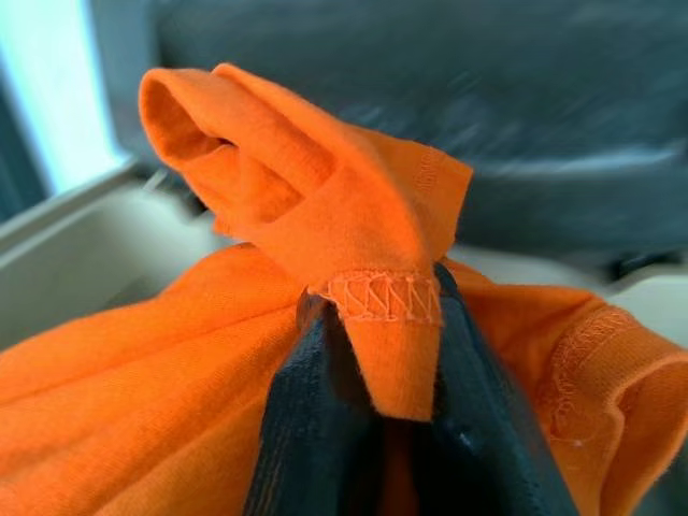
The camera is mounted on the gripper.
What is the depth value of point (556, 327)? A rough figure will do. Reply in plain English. The camera is separated from point (556, 327) by 3 in.
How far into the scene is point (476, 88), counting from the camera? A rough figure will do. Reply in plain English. The z-distance from the camera to point (476, 88) is 8 in.
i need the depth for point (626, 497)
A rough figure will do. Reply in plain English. Seen from the camera, point (626, 497) lies at a depth of 3 in.
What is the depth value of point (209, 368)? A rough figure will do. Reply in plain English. From the lens, point (209, 368) is about 4 in away.
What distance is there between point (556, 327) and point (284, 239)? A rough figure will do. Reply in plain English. The distance from point (556, 327) to point (284, 239) is 2 in.
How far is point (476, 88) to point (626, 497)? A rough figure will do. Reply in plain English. distance from point (476, 88) to point (626, 497) is roughly 7 in
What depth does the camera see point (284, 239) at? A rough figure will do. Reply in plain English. From the lens, point (284, 239) is about 3 in away.
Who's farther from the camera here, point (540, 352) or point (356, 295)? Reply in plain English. Seen from the camera, of point (540, 352) and point (356, 295) the further one is point (540, 352).
